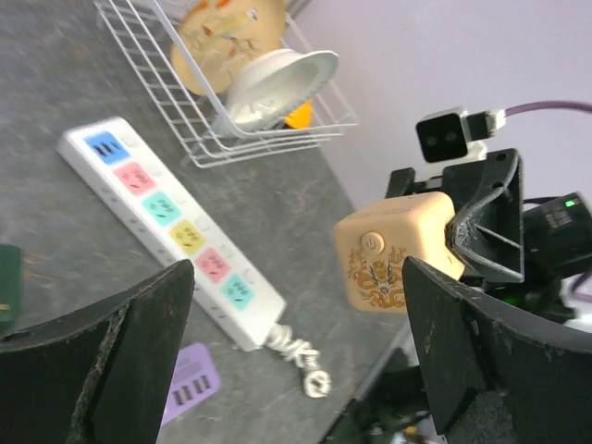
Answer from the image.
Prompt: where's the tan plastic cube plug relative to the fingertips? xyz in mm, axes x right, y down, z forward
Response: [50, -16, 38]

